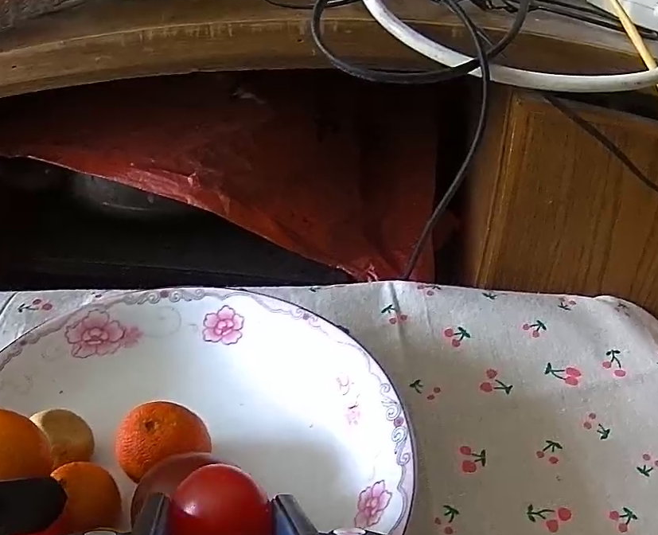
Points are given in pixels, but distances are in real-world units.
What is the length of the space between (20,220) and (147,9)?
7.64 inches

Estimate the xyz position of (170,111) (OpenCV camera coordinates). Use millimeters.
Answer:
(-103, -107, 380)

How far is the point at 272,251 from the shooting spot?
39.0cm

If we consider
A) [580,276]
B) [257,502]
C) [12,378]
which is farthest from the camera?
[580,276]

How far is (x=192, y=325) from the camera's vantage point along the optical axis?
26.2 centimetres

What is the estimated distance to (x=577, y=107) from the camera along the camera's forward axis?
248 millimetres

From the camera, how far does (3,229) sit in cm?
38.3

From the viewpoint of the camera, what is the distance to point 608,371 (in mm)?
264

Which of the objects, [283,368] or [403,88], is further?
[403,88]

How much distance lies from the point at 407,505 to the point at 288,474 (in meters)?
0.057

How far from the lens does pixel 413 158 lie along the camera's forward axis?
17.79 inches

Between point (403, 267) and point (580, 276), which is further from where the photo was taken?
point (403, 267)

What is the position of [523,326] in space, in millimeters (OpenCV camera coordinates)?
(98, 26, 285)

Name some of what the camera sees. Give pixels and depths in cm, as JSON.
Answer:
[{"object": "red tomato", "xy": [220, 517], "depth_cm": 12.3}, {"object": "small yellowish fruit", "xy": [67, 435], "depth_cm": 20.0}, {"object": "cherry-print cloth", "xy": [574, 410], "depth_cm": 24.8}, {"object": "wooden shelf", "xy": [216, 36], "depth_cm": 25.2}]

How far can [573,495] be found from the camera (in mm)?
213

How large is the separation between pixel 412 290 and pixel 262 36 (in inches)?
5.63

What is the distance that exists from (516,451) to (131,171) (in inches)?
10.28

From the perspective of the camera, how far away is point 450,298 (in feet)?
0.966
